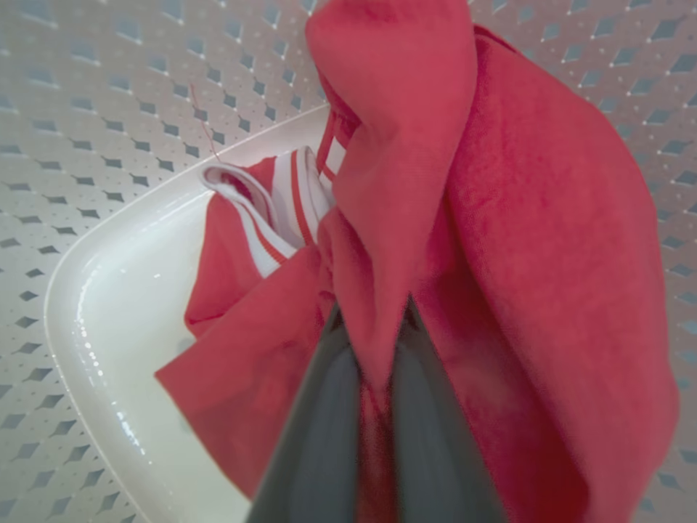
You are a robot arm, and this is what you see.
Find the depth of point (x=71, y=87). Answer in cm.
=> approx. 10.0 cm
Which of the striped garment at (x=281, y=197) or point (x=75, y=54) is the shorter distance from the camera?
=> point (x=75, y=54)
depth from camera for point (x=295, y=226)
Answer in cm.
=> approx. 16.8 cm
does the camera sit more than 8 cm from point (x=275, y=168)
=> yes
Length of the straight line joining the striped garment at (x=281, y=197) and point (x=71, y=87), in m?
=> approx. 0.085 m
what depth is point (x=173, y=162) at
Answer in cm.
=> approx. 15.4 cm
